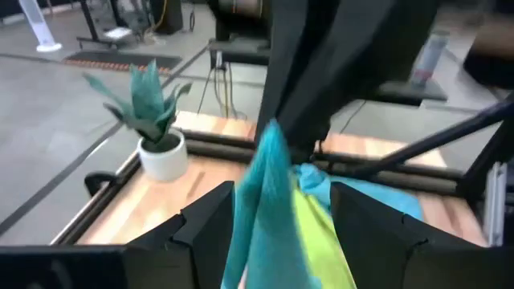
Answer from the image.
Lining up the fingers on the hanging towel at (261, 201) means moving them 9 mm to the left and 5 mm down.
